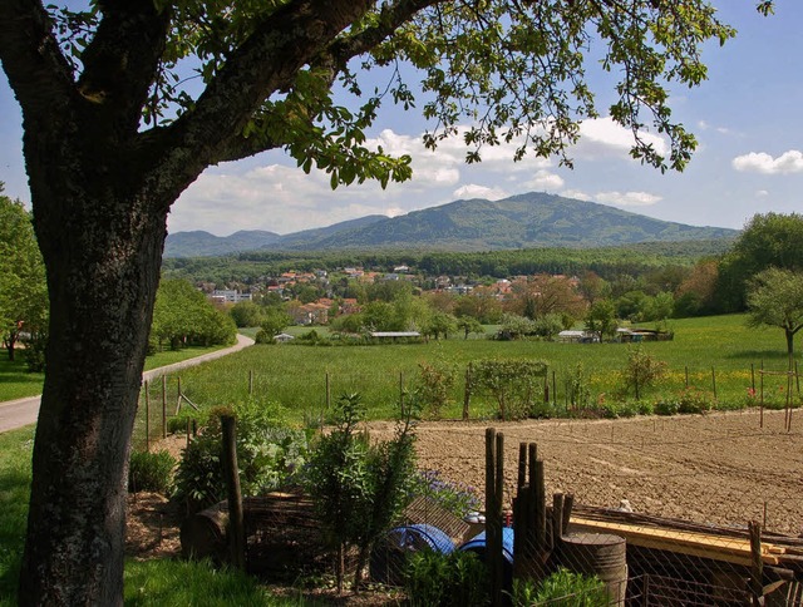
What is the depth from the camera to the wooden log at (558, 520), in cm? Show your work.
Edges: (556, 492), (557, 545)
True size parallel to the image plane ≈ 37.8 cm
Size in pixels = √((557 - 556)² + (545 - 492)²) = 53 px
Focal length ≈ 640 px
Distance = focal length · true size / size in pixels = 640 · 37.8 / 53 = 456.5 cm
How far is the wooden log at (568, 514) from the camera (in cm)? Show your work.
Edges: (569, 493), (563, 535)
True size parallel to the image plane ≈ 30.2 cm
Size in pixels = √((569 - 563)² + (535 - 493)²) = 42 px
Distance = focal length · true size / size in pixels = 640 · 30.2 / 42 = 460.2 cm
